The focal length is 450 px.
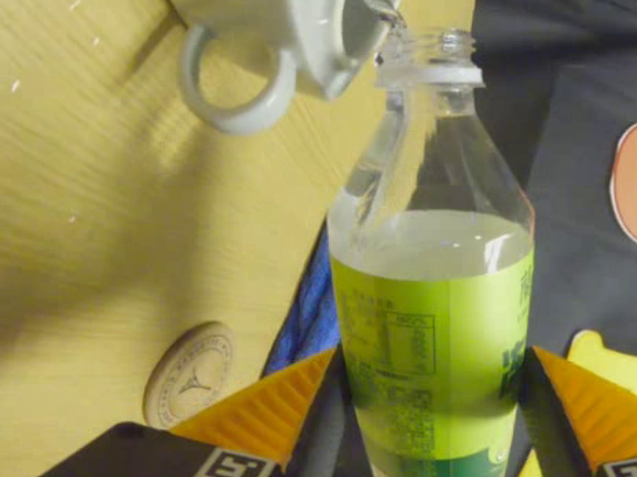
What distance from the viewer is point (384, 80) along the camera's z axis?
0.111 metres

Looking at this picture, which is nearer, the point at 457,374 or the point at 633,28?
the point at 457,374

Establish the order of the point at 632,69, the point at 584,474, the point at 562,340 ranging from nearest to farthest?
the point at 584,474
the point at 562,340
the point at 632,69

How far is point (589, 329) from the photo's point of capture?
559mm

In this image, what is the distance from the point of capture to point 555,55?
0.710 metres

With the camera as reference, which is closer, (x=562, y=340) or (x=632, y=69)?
(x=562, y=340)

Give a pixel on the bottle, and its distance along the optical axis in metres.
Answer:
[429, 276], 0.102 metres

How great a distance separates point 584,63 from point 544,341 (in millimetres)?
610

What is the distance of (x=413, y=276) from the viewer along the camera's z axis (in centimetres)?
10.3

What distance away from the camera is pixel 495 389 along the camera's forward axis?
0.115m

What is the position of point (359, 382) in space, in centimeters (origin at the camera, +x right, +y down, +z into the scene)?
(1.0, 5.1, 13.0)

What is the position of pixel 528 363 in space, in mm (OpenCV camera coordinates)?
(64, 49, 126)

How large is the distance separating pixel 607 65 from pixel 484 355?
878mm

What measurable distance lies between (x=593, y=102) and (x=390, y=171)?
769 millimetres

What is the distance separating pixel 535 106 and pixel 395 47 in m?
0.689

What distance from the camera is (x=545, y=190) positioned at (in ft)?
2.028

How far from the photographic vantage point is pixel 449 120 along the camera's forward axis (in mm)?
106

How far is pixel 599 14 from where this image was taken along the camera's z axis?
705 millimetres

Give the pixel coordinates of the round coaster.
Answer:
(190, 373)
